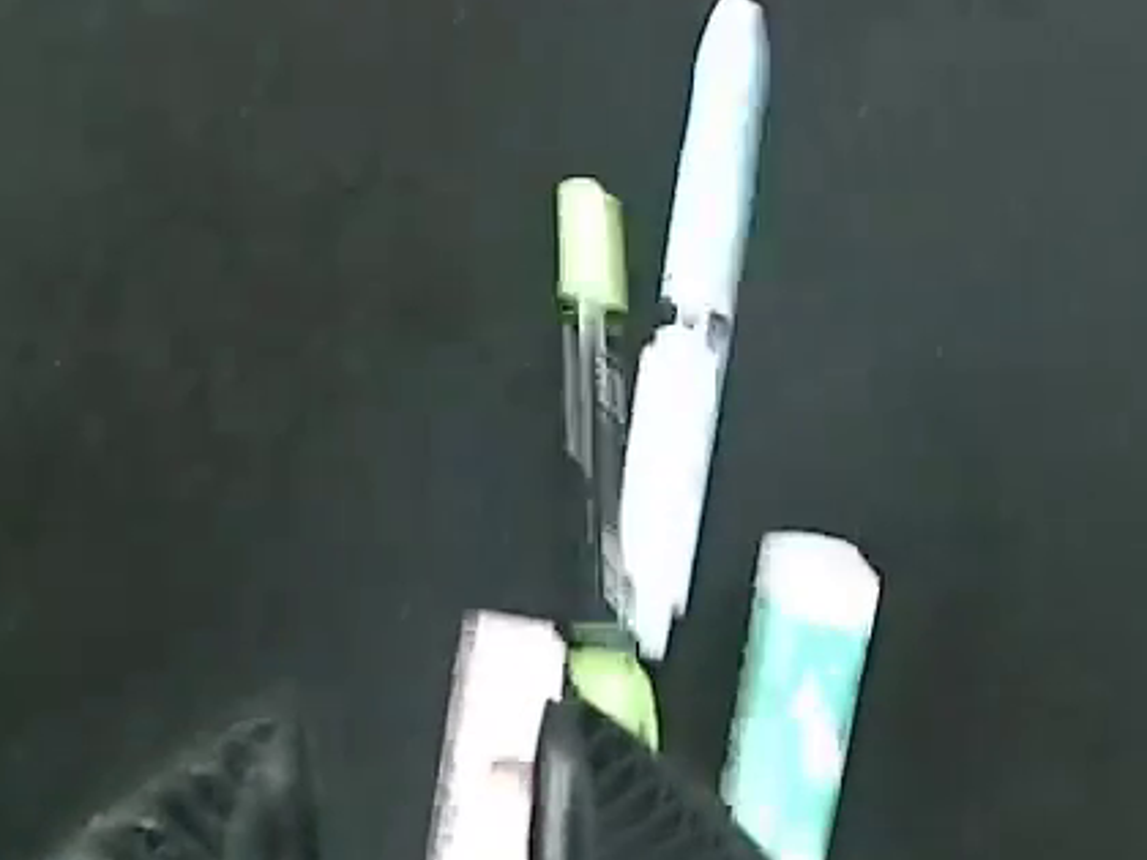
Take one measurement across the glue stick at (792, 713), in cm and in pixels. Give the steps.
Actual span ≈ 2.3 cm
Opposite edges: (737, 703), (852, 725)
Span in pixels = √((852 - 737)² + (725 - 703)²) = 117 px
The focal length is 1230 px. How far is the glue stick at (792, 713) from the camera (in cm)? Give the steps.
Depth = focal length · actual span / span in pixels = 1230 · 2.3 / 117 = 24.2 cm
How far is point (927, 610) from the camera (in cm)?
26.9
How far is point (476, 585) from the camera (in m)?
0.256
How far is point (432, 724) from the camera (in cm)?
25.1
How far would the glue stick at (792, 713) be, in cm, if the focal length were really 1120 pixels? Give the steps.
Depth = focal length · actual span / span in pixels = 1120 · 2.3 / 117 = 22.0 cm
